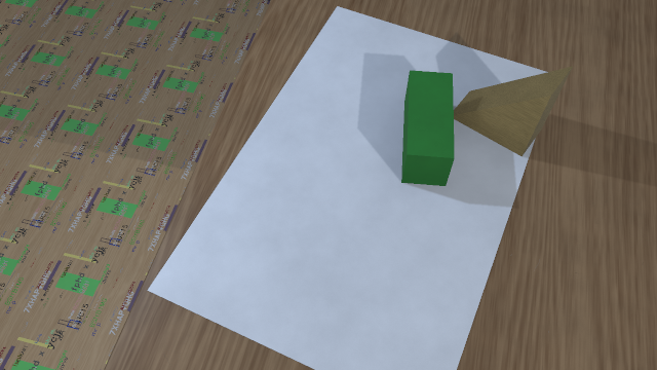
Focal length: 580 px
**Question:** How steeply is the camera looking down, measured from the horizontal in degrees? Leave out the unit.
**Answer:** 58

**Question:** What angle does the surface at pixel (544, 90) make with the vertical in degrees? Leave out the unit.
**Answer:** 43

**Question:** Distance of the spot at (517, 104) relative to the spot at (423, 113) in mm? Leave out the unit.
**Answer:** 91

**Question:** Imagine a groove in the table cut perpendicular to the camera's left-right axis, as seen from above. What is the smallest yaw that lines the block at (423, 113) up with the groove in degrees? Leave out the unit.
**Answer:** 6

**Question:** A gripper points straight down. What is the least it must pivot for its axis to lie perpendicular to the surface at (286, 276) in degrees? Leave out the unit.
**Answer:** 0

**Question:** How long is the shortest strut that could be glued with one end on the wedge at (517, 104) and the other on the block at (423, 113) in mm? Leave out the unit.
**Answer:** 4

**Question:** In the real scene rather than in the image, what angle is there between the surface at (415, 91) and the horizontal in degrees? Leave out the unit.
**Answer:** 0

